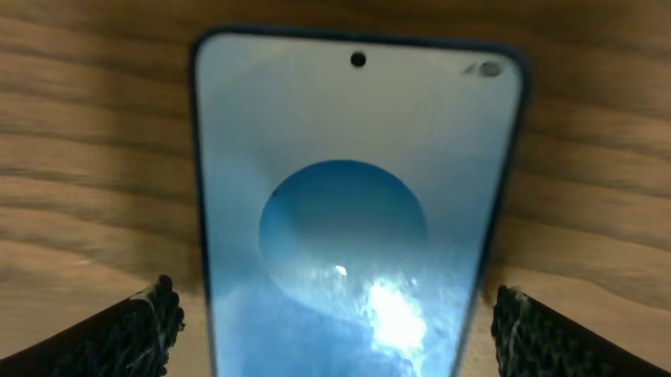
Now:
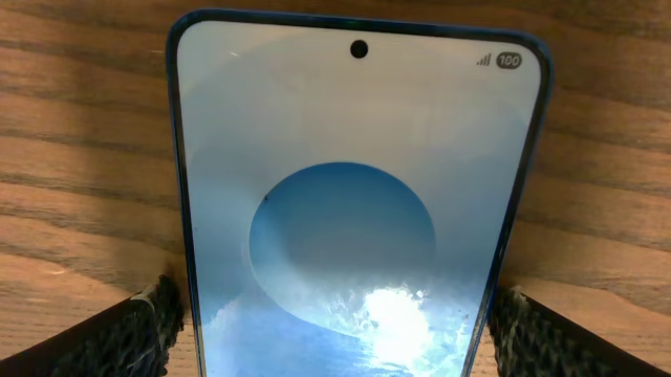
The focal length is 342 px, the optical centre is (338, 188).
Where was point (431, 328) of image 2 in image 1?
[424, 314]
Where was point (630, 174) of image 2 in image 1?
[607, 172]
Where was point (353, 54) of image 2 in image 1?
[354, 64]
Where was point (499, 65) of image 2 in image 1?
[482, 73]
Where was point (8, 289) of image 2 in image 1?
[37, 278]
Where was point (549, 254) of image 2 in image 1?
[535, 247]
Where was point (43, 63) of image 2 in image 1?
[77, 72]
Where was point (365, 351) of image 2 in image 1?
[364, 336]
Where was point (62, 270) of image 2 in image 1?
[86, 261]
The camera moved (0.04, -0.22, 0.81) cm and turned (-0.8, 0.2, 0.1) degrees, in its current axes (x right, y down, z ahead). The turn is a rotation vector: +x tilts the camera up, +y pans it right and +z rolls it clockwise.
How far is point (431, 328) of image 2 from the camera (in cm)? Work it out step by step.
In image 1: (424, 314)
Lens distortion: small
Corrected for the turn = (424, 314) rotated by (0.8, -0.2, -0.1) degrees = (423, 308)
Shift in y = 308 - 328 = -20 px
Pixels from centre = 308 - 188 = 120 px
Depth = (focal length * move down - pixels from centre * move ahead) / shift = (342 * (-0.22) - 120 * 0.81) / (-20) = (-75.24 - 97.2) / (-20) = -172.44 / (-20) = 8.6 cm
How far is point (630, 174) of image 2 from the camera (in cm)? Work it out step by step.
In image 1: (607, 172)
Lens distortion: small
Corrected for the turn = (607, 172) rotated by (0.8, -0.2, -0.1) degrees = (605, 167)
Shift in x = 605 - 630 = -25 px
Pixels from centre = 605 - 338 = 267 px
Depth = (focal length * move right - pixels from centre * move ahead) / shift = (342 * 0.04 - 267 * 0.81) / (-25) = (13.68 - 216.27) / (-25) = -202.59 / (-25) = 8.1 cm
